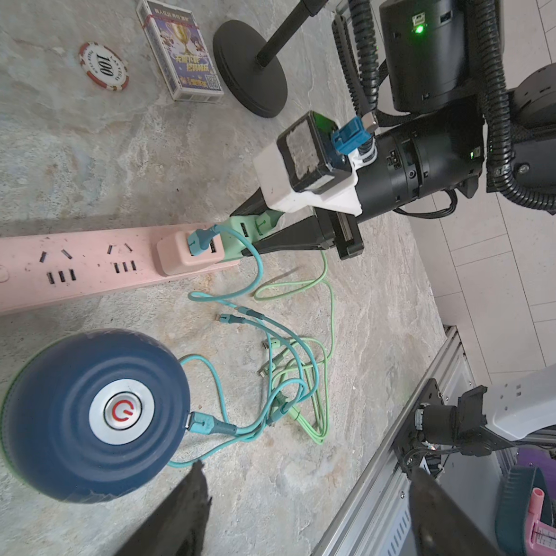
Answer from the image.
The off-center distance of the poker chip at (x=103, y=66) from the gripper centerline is 18.9 centimeters left.
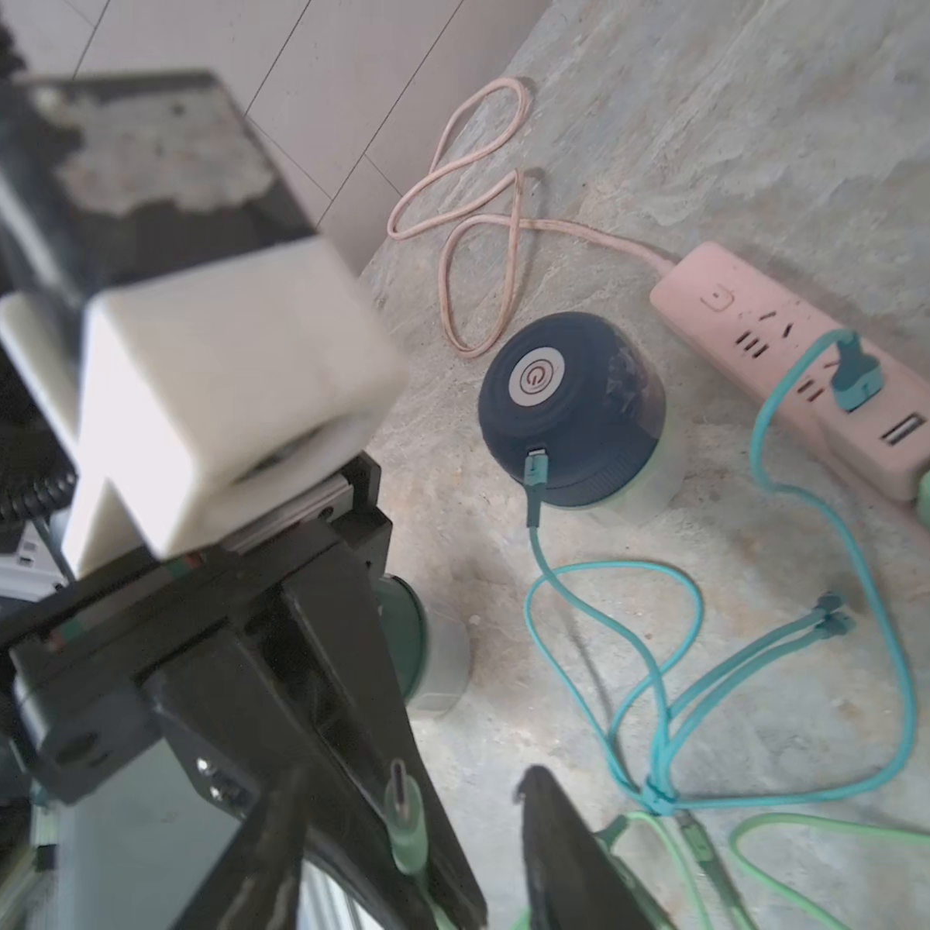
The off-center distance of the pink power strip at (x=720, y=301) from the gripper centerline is 17.5 centimeters right.
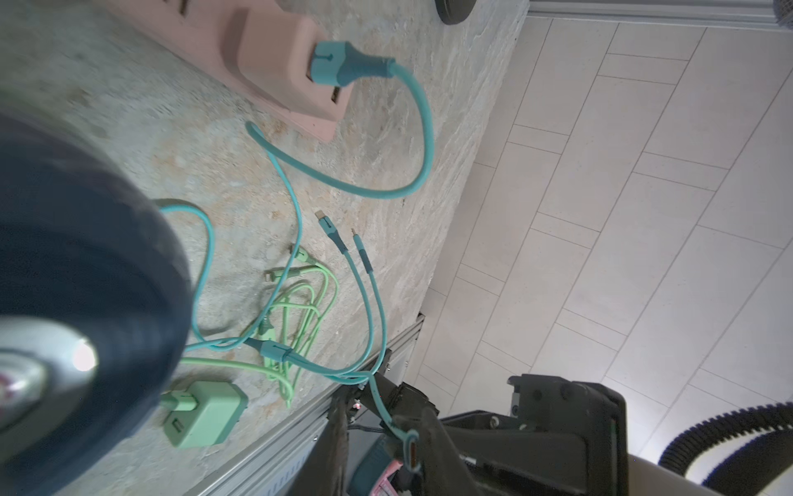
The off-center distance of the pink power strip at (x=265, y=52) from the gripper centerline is 4.8 centimeters left.
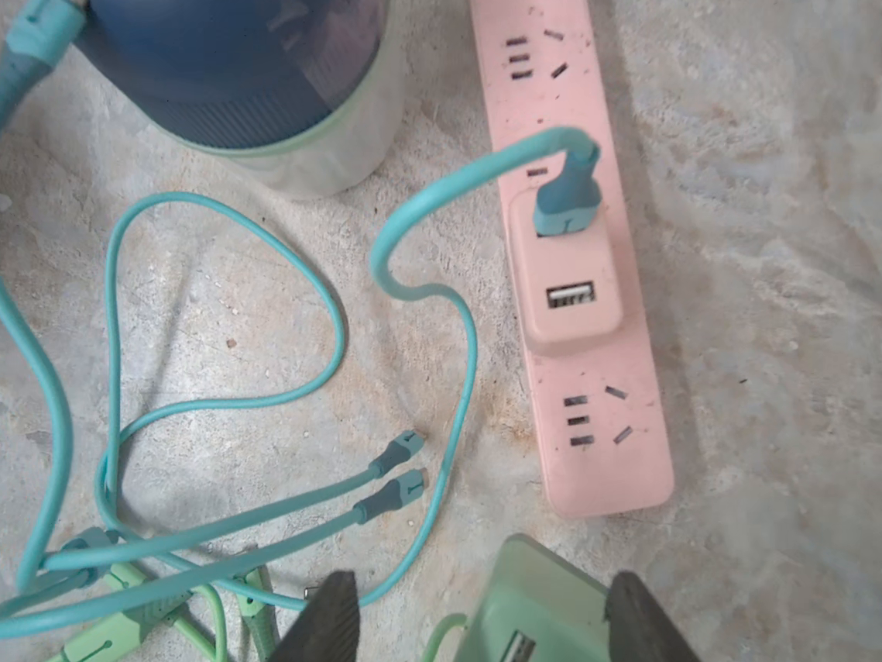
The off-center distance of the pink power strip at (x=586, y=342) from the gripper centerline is 2.9 centimeters right.
